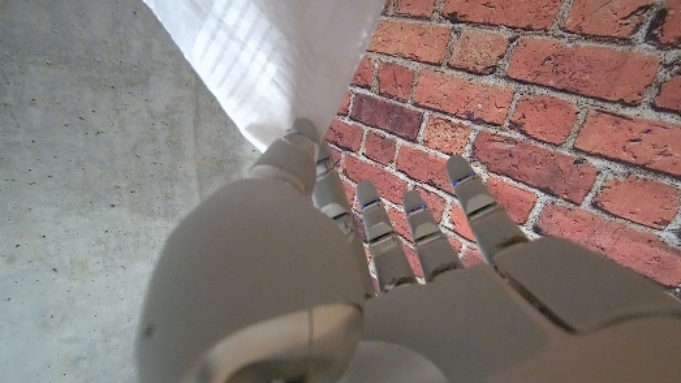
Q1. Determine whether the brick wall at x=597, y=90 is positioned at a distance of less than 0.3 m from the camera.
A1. no

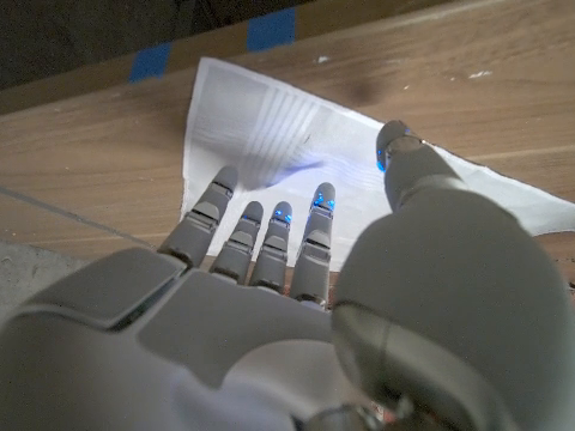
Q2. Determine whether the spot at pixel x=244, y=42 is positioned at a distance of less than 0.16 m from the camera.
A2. yes

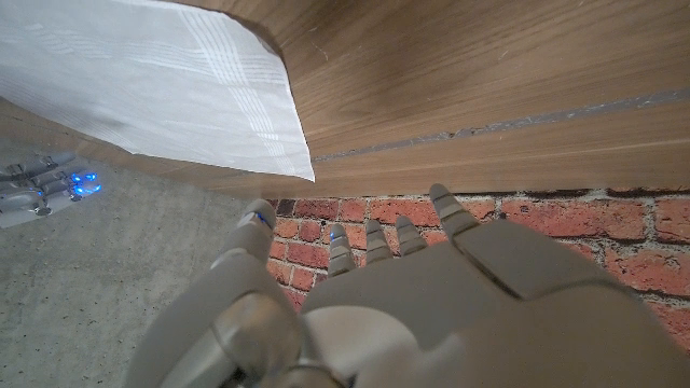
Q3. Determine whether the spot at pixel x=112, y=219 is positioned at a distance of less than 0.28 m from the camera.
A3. no

